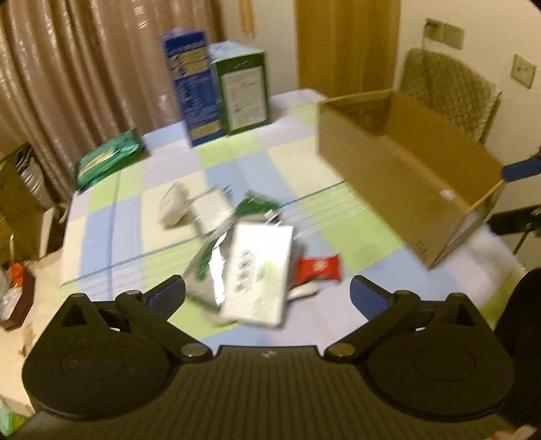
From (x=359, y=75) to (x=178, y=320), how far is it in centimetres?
99.9

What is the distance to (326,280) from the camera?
0.336 meters

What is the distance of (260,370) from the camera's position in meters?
0.053

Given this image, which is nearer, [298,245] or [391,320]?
[391,320]

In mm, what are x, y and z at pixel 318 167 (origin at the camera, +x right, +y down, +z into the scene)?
(102, -100, 504)

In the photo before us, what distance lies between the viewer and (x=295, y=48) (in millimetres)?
691

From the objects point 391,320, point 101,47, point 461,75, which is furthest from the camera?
point 101,47

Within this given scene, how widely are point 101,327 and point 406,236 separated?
0.398m

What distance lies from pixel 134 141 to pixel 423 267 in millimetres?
684

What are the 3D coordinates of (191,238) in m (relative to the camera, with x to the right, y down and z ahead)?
(-0.131, 0.036, 0.410)

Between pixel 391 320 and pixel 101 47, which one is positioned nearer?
pixel 391 320

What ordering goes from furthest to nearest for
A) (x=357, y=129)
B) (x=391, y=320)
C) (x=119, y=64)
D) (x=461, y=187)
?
(x=119, y=64)
(x=461, y=187)
(x=357, y=129)
(x=391, y=320)

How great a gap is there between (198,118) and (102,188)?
29.2 centimetres

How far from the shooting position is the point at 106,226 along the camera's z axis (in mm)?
438

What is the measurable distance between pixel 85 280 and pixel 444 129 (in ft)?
2.432

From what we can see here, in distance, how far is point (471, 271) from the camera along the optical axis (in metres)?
0.309

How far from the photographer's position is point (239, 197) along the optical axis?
0.465 metres

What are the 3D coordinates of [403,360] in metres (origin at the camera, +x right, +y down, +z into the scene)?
(0.035, 0.037, 0.051)

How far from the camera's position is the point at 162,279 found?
0.359 metres

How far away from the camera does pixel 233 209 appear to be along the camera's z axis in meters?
0.396

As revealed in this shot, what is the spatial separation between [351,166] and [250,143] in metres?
0.257

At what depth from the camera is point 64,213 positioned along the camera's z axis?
1.244 m
